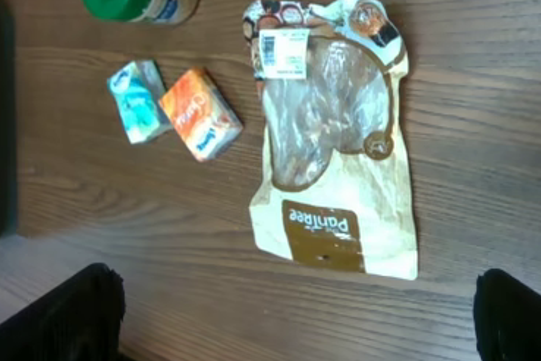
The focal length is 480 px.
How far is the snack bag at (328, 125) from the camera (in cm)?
39.8
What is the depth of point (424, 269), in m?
0.378
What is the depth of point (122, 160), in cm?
53.7
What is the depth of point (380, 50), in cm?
34.8
